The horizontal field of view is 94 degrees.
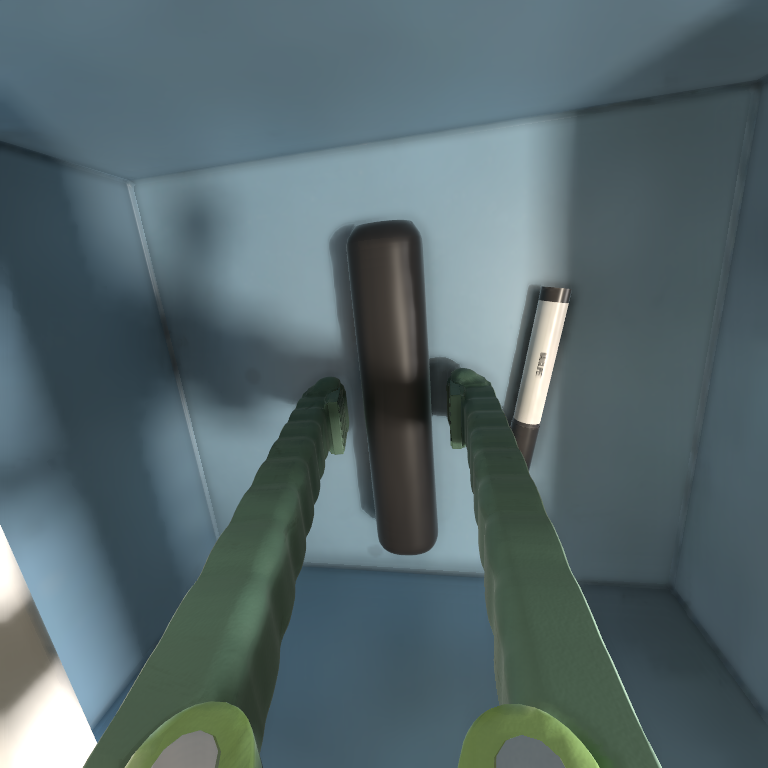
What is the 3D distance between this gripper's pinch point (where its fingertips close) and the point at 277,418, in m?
0.106

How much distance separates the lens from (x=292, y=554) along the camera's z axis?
110mm

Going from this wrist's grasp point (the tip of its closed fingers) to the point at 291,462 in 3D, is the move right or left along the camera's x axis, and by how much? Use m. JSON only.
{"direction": "left", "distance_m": 0.044}

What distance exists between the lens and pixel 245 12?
0.108 meters

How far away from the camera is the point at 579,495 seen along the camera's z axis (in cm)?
25.9

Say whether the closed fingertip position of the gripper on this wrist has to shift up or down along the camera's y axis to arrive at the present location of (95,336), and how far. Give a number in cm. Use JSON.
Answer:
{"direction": "up", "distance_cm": 4.3}

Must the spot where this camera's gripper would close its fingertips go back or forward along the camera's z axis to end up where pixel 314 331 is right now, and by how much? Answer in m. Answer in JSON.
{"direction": "forward", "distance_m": 0.024}

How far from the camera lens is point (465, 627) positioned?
0.251 metres

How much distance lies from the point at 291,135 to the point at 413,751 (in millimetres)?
338

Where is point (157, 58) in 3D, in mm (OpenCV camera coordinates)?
(-80, -114, 125)

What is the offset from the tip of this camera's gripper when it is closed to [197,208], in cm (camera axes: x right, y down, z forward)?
(-13.7, -13.5, 1.2)

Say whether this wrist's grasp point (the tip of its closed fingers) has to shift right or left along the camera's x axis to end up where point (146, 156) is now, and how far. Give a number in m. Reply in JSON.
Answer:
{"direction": "left", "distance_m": 0.147}

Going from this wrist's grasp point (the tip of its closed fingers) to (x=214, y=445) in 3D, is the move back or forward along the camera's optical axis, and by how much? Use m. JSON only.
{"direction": "forward", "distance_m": 0.067}

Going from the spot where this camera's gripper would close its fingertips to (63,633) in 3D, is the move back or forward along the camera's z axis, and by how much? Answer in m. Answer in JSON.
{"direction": "back", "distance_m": 0.035}

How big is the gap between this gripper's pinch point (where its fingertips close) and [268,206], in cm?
15.7

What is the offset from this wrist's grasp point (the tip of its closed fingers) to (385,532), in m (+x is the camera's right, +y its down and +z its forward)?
(-0.007, 0.088, 0.011)

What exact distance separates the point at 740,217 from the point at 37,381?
39.0 cm

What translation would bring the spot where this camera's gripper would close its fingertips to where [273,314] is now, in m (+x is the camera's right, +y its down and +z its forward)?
(-0.088, -0.064, 0.025)

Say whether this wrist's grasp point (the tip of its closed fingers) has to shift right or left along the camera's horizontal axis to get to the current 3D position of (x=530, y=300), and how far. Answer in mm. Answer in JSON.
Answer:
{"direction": "right", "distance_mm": 85}

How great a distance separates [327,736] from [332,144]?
339 mm
